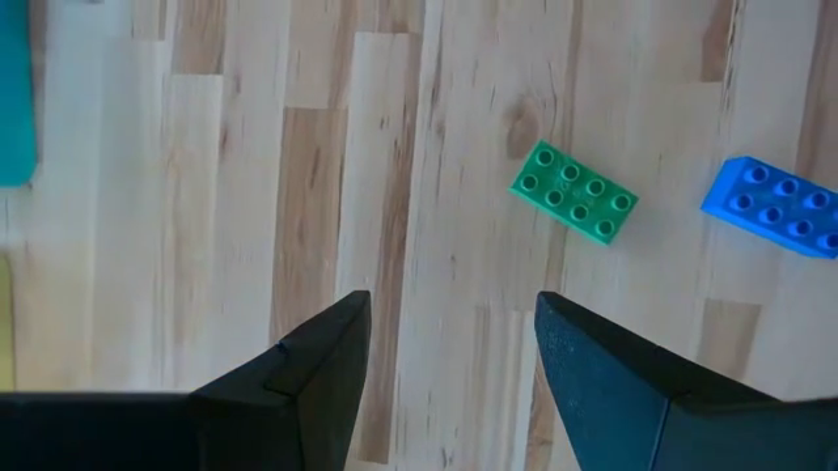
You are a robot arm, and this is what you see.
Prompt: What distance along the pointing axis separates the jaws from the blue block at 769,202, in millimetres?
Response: 122 mm

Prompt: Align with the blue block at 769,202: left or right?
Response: Right

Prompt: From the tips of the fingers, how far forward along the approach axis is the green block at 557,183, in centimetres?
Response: 13.8 cm

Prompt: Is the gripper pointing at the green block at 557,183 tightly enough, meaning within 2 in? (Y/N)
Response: N

